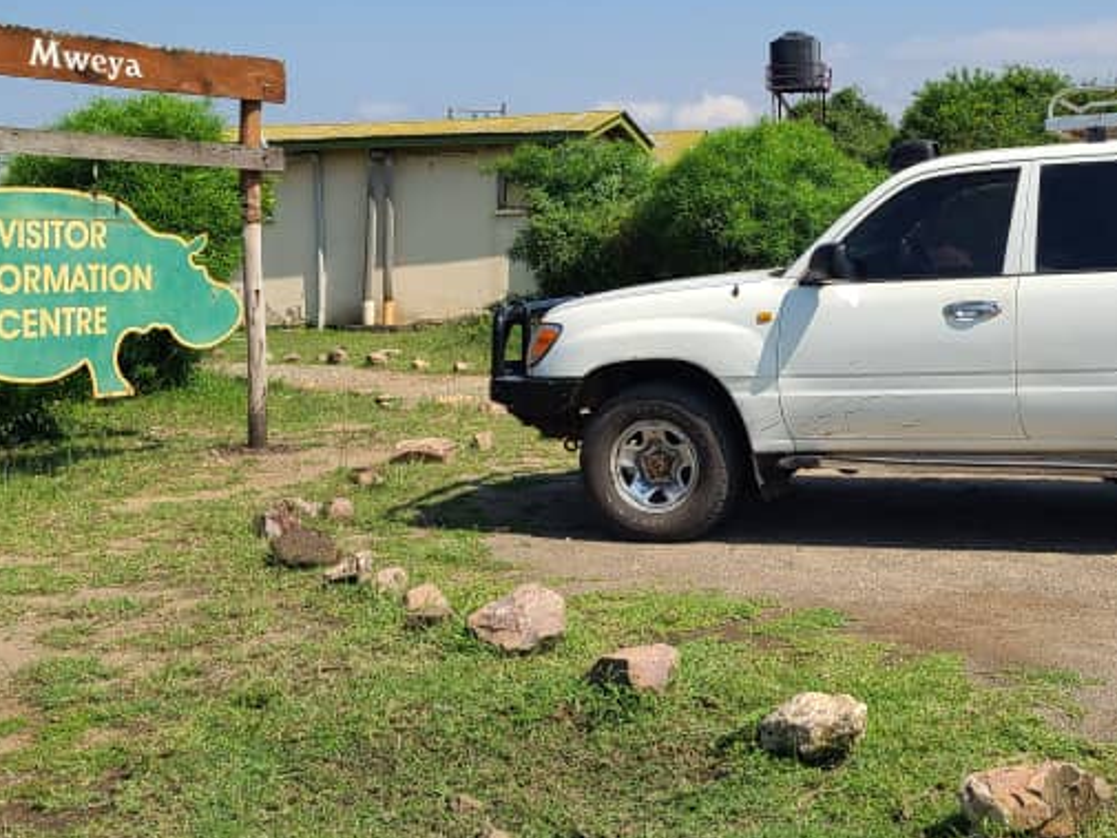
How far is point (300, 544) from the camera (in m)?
7.34
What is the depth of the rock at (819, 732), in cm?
448.4
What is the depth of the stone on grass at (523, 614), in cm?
573.0
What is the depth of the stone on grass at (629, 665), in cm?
505.9
